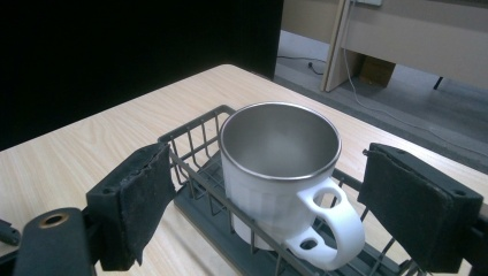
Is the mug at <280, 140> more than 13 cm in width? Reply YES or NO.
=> NO
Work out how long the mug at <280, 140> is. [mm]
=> 126
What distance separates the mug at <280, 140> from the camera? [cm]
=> 22.8
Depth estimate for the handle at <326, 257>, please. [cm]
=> 17.0
